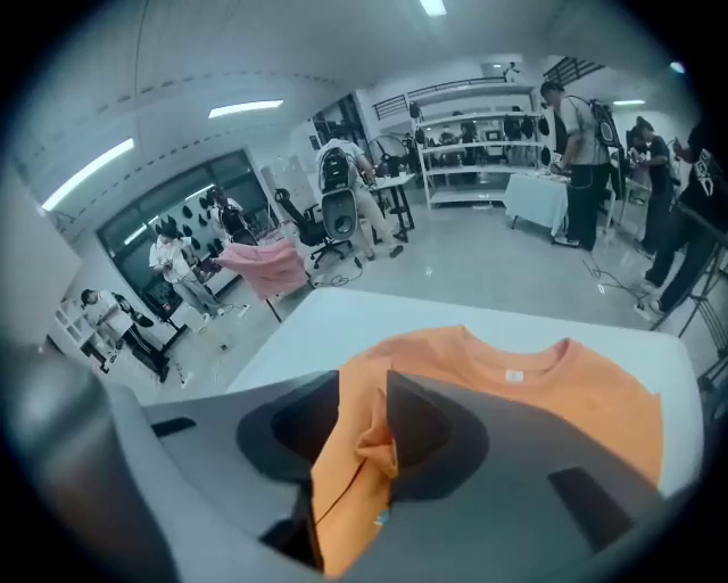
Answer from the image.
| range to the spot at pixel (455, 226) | 2.102 m |
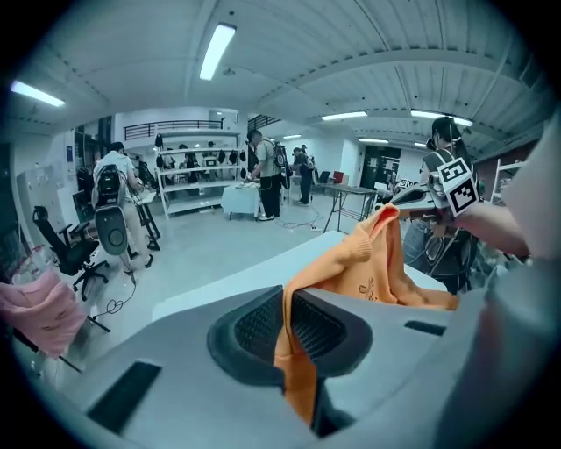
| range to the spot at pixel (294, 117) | 3.769 m |
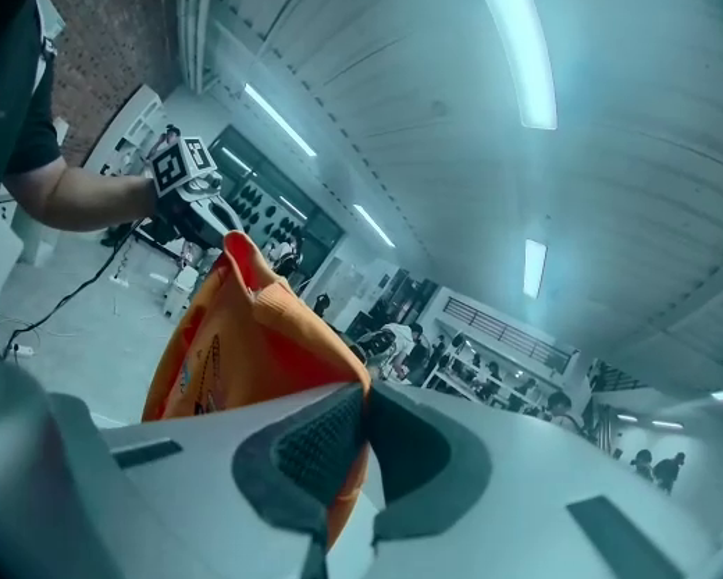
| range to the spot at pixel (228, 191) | 3.520 m |
